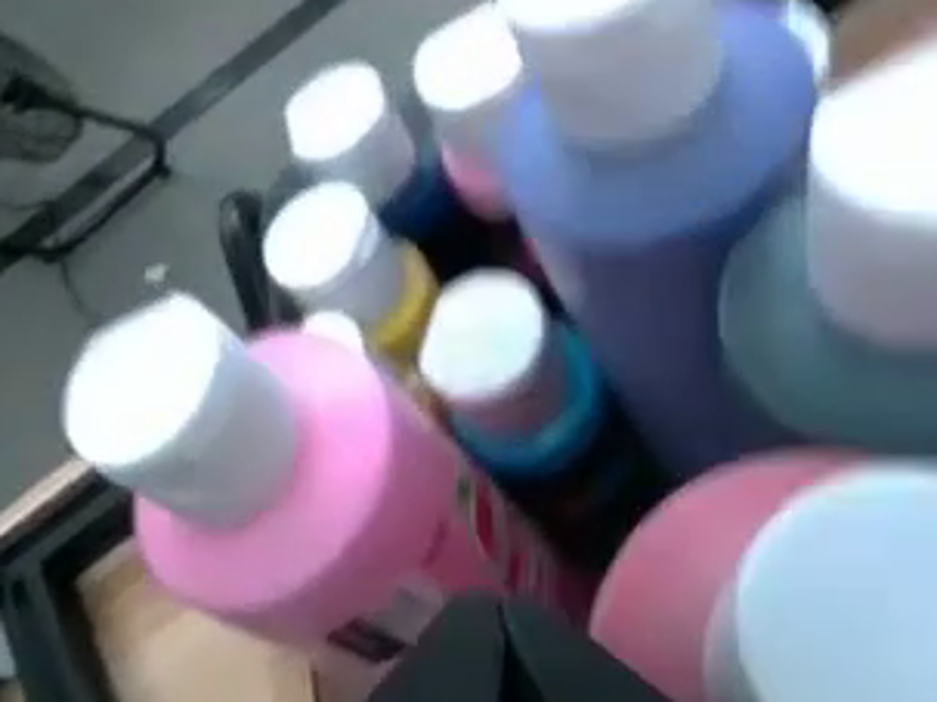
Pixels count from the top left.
Input: Would it be false to say the white cap at (x=177, y=406) is to the left of the pink paint bottle at (x=320, y=521) from the camera's view?
Output: no
Input: If the white cap at (x=177, y=406) is tapped gently on its right side as the camera sees it, so it shifts a bit, are the pink paint bottle at (x=320, y=521) and the white cap at (x=177, y=406) closer together or further apart afterwards?
Output: further apart
